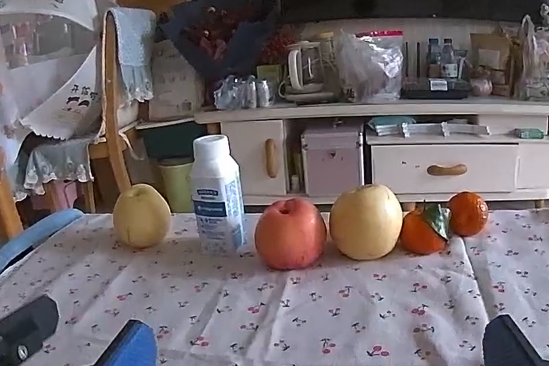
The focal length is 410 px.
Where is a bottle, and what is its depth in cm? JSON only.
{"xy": [218, 194], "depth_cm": 44.3}
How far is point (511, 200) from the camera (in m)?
1.46
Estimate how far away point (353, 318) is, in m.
0.35
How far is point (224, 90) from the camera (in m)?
1.42
